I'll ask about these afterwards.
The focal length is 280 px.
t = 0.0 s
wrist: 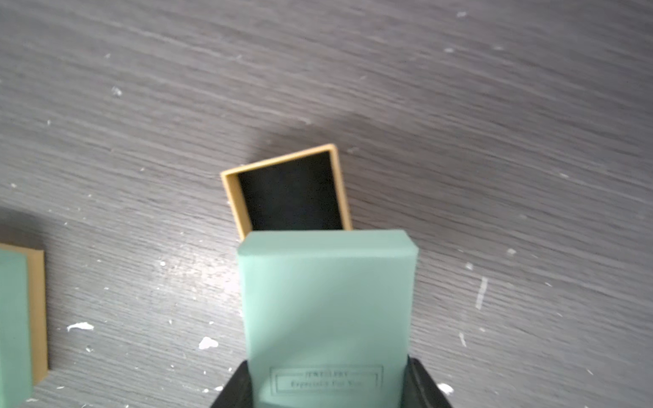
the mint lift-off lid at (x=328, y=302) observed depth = 0.077 m.
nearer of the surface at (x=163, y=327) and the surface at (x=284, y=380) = The surface at (x=284, y=380).
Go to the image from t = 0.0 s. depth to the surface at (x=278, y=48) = 0.134 m.
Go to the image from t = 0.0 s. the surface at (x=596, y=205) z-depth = 0.134 m.
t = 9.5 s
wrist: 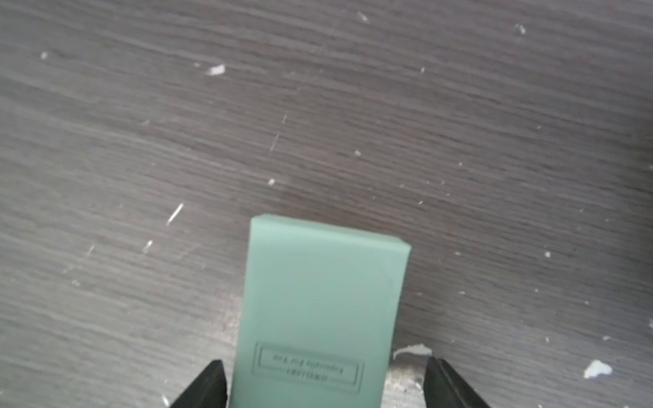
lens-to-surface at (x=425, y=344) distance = 0.115 m.
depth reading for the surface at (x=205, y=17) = 0.117 m.
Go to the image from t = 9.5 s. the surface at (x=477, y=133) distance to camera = 0.111 m.
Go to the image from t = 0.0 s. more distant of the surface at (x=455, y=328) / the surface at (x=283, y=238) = The surface at (x=455, y=328).
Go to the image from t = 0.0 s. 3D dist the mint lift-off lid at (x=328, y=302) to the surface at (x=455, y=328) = 0.108 m.
